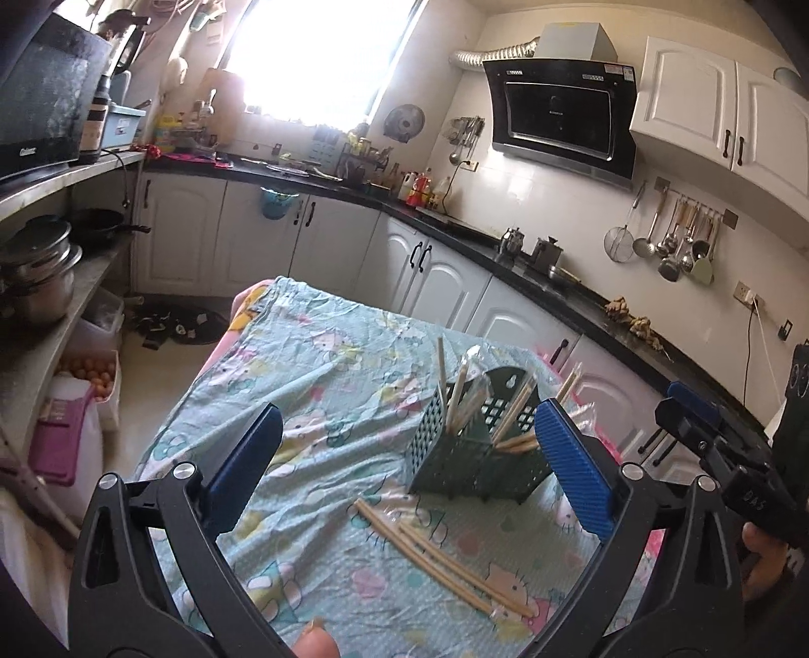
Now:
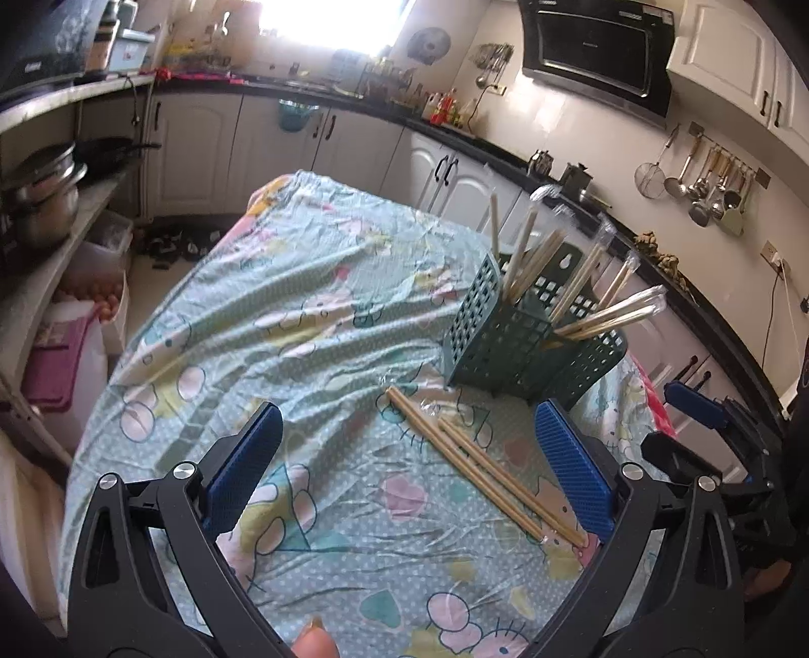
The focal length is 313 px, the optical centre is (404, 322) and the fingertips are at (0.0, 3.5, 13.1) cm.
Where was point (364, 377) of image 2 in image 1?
[336, 492]
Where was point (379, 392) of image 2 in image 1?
[348, 504]
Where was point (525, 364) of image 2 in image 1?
[479, 468]
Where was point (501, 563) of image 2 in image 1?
[453, 632]
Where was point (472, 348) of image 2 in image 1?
[425, 467]
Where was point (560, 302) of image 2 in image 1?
[503, 423]
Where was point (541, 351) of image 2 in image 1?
[487, 463]
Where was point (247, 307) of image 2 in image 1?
[236, 430]
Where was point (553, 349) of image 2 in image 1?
[499, 459]
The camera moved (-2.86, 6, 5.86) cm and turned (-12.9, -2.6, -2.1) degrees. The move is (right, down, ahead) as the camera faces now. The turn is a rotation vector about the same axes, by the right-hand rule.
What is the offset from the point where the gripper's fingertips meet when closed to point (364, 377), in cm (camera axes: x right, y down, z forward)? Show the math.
Same point in image 1: (336, 492)
Lens distortion: too large to triangulate
Depth ≈ 27.1 cm
Right of the camera = (x - centre x) × depth / focal length = (364 - 404) × 27.1 / 313 = -3.5 cm
Down from the camera = (y - centre y) × depth / focal length = (377 - 322) × 27.1 / 313 = 4.8 cm
From the fingertips = (right, down, depth) - fingertips = (-3.5, 4.8, 27.1) - (0.0, 3.5, 13.1) = (-3.5, 1.3, 14.0) cm
Is that point where the fingertips would close? no
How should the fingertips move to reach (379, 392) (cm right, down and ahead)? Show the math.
Same point in image 1: (348, 504)
Lens distortion: too large to triangulate
Depth ≈ 26.2 cm
Right of the camera = (x - centre x) × depth / focal length = (379 - 404) × 26.2 / 313 = -2.1 cm
Down from the camera = (y - centre y) × depth / focal length = (392 - 322) × 26.2 / 313 = 5.9 cm
From the fingertips = (right, down, depth) - fingertips = (-2.1, 5.9, 26.2) - (0.0, 3.5, 13.1) = (-2.1, 2.4, 13.1) cm
Is that point where the fingertips would close? no
